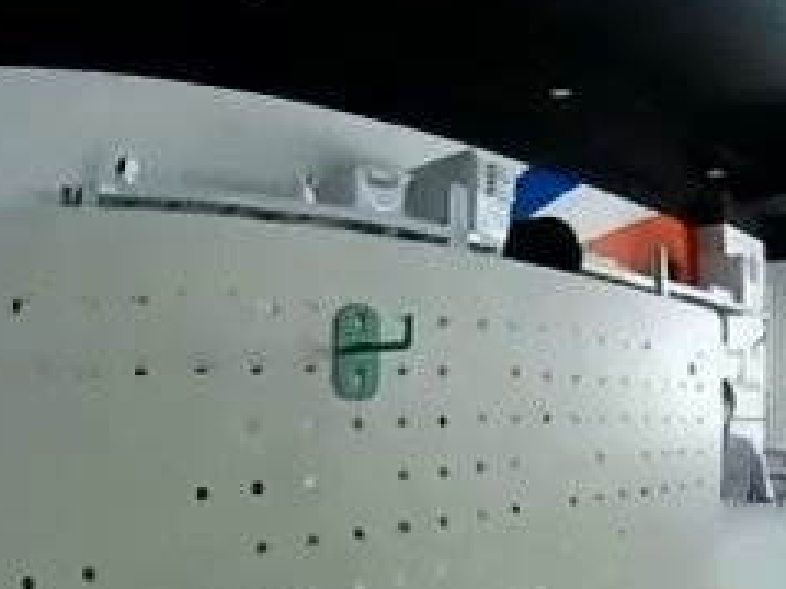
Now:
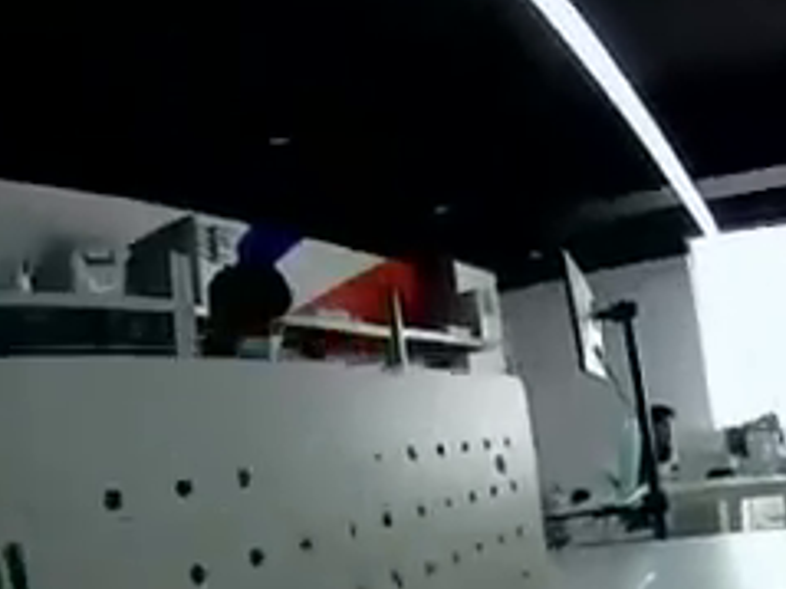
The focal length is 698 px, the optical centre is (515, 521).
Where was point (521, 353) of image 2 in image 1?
[774, 321]
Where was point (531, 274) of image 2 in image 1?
out of view
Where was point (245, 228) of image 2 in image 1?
[523, 168]
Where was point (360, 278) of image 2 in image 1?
[630, 228]
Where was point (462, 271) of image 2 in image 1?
[731, 236]
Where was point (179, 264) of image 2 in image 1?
[457, 195]
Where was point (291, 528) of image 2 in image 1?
[540, 364]
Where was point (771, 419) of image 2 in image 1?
out of view
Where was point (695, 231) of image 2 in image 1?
out of view
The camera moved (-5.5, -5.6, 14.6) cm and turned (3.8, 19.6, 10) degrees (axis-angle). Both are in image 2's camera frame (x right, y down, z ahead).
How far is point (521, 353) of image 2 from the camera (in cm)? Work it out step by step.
Same point in image 1: (774, 321)
Lens distortion: too large to triangulate
Depth ≈ 553.7 cm
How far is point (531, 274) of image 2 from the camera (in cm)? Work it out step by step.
Same point in image 1: out of view, so can't triangulate
Depth ≈ 548.8 cm
